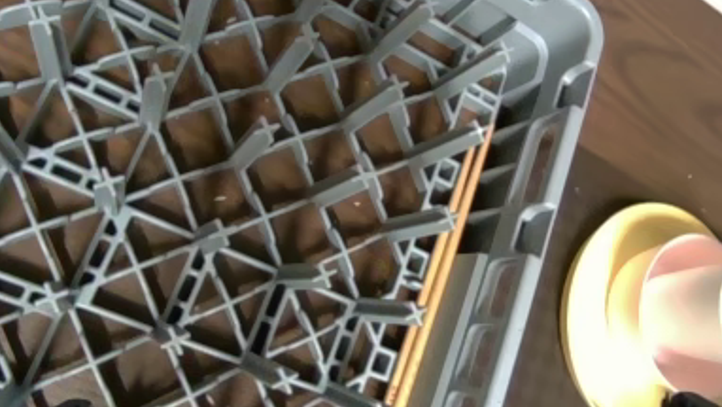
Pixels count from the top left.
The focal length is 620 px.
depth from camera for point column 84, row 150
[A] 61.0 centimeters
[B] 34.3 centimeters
[B]

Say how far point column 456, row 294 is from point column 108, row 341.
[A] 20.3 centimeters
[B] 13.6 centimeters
[A]

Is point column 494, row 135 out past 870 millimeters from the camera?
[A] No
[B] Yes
[A]

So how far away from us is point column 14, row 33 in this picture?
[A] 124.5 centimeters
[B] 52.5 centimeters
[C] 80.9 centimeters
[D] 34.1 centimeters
[D]

